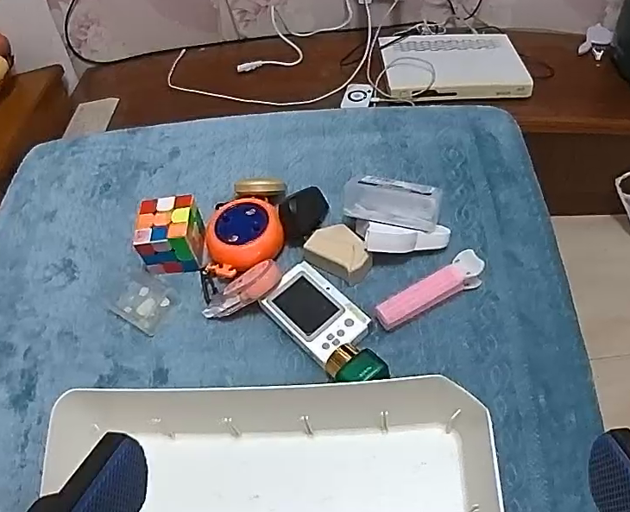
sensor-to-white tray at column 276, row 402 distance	36.2 cm.
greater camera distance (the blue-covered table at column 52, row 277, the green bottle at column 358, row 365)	The blue-covered table.
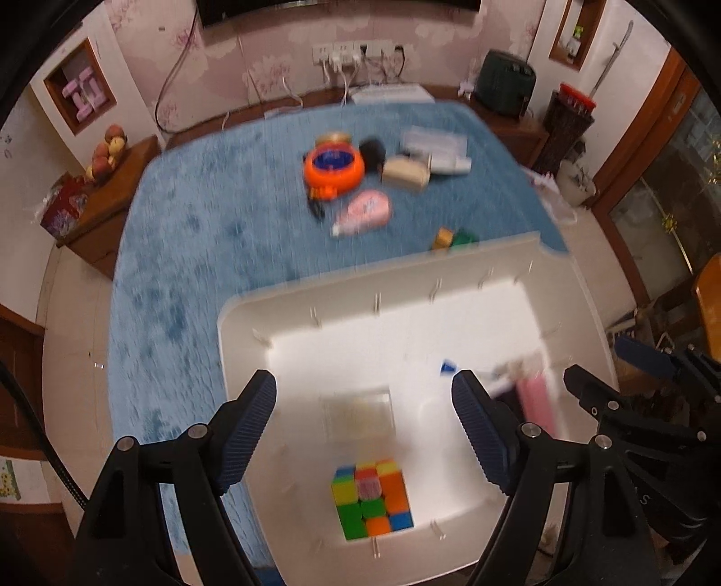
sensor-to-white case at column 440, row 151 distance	32.0 cm.
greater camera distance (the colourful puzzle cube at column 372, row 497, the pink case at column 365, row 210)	The pink case.
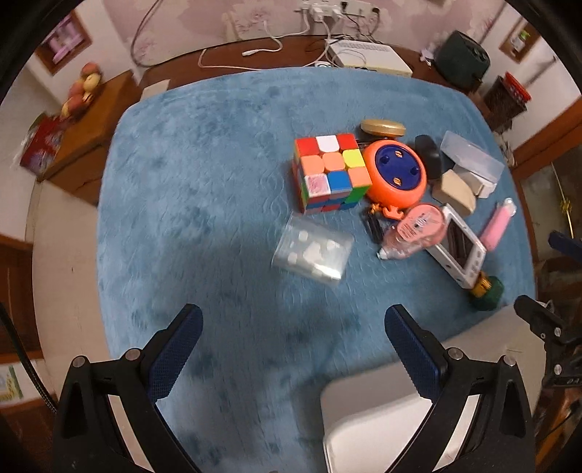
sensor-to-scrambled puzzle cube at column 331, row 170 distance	17.0 cm.
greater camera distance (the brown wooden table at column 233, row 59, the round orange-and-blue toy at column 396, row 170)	The brown wooden table.
